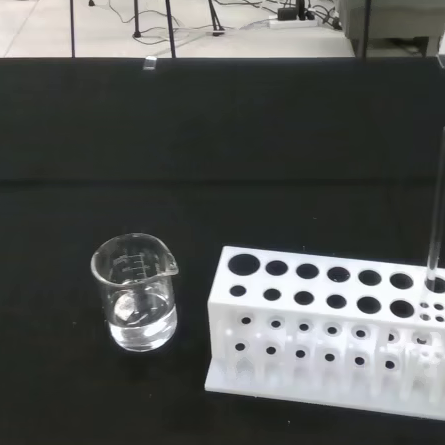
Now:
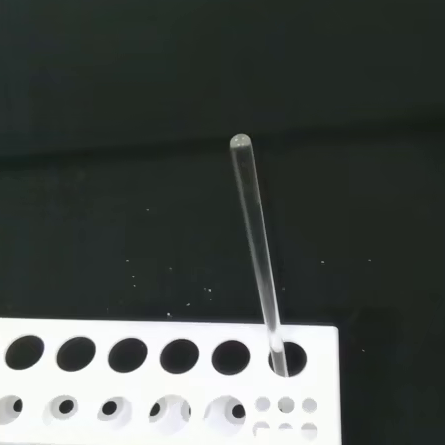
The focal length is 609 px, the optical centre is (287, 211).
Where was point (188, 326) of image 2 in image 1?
[372, 263]
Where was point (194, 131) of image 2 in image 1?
[340, 173]
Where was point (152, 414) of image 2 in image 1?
[357, 304]
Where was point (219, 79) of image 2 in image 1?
[354, 141]
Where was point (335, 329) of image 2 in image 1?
out of view
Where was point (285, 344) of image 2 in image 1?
[435, 277]
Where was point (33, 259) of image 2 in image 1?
[241, 241]
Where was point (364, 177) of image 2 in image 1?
out of view
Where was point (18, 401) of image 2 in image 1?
[277, 292]
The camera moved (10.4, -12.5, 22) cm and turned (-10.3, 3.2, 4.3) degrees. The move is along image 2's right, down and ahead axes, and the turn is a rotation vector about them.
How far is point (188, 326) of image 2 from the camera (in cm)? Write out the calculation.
In image 1: (372, 263)
Lens distortion: small
Corrected for the turn = (372, 263) rotated by (10.3, -3.2, -4.3) degrees = (337, 148)
Parallax in y = 148 - 326 = -178 px
Pixels from centre = 148 - 211 = -63 px
Depth = (focal length * move down - pixels from centre * move ahead) / parallax = (609 * (-12.5) - (-63) * 22) / (-178) = (-7612.5 - (-1386)) / (-178) = -6226.5 / (-178) = 35.0 cm
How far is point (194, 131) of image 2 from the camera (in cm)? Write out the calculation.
In image 1: (340, 173)
Lens distortion: small
Corrected for the turn = (340, 173) rotated by (10.3, -3.2, -4.3) degrees = (300, 58)
Parallax in x = 300 - 194 = 106 px
Pixels from centre = 300 - 287 = 13 px
Depth = (focal length * move right - pixels from centre * move ahead) / parallax = (609 * 10.4 - 13 * 22) / 106 = (6333.6 - 286) / 106 = 6047.6 / 106 = 57.1 cm
